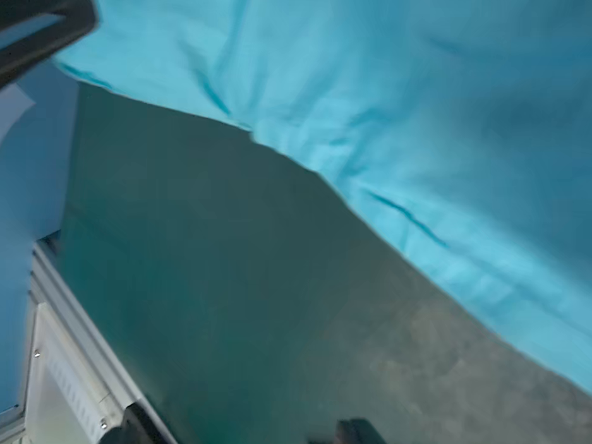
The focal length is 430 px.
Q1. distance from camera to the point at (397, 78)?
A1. approximately 17.5 centimetres

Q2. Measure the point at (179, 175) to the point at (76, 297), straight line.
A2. approximately 22.6 centimetres

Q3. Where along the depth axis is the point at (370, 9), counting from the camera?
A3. approximately 17.4 centimetres

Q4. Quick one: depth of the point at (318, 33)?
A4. approximately 18.2 centimetres

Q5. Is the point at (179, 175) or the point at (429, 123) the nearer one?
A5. the point at (429, 123)

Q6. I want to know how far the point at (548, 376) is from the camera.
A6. approximately 18.3 centimetres

